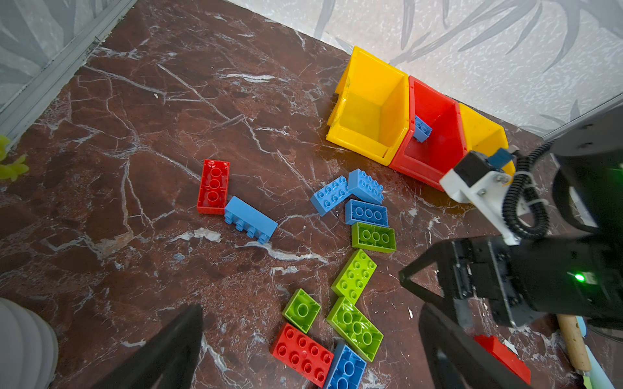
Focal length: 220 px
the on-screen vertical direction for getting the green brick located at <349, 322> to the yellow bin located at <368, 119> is up
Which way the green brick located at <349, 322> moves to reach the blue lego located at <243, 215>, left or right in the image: left.
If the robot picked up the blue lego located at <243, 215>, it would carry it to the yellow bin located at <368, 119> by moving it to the right in the frame.
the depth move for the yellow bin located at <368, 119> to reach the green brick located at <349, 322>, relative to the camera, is closer
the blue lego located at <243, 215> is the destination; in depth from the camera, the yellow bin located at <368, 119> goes closer
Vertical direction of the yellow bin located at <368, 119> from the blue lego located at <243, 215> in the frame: up
